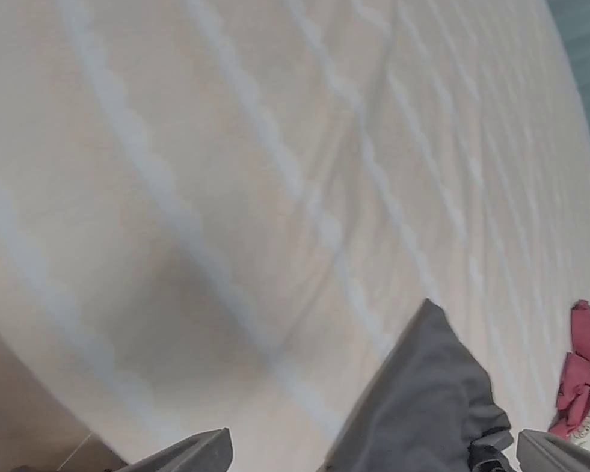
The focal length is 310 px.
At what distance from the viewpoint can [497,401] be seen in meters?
0.32

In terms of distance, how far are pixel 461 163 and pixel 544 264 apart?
0.30 m

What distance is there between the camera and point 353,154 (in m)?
0.23

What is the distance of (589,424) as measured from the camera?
0.41 metres

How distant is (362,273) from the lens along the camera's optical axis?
0.751ft

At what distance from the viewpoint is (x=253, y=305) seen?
0.19 meters

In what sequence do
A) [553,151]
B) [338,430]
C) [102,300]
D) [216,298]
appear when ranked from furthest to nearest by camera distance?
[553,151], [338,430], [216,298], [102,300]

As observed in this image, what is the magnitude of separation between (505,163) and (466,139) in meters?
0.11

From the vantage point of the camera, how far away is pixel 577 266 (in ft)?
1.81

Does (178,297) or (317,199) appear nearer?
(178,297)

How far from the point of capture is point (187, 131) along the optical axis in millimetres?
180

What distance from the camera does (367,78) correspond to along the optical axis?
0.819 ft

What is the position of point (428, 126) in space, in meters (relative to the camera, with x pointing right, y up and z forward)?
(0.126, 0.112, 0.285)

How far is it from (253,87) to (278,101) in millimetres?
19

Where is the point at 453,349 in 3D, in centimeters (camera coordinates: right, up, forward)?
(14.5, -10.5, 25.2)

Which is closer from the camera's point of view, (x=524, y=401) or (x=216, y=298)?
(x=216, y=298)

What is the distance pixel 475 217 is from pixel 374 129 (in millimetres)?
165

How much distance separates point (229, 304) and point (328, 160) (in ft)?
0.39

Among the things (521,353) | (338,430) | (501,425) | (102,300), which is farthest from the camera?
(521,353)

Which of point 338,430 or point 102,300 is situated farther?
point 338,430

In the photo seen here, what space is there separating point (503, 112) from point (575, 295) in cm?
49.8

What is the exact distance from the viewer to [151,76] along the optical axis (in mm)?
172

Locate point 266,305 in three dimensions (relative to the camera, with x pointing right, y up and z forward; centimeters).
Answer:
(-1.8, -4.2, 19.0)
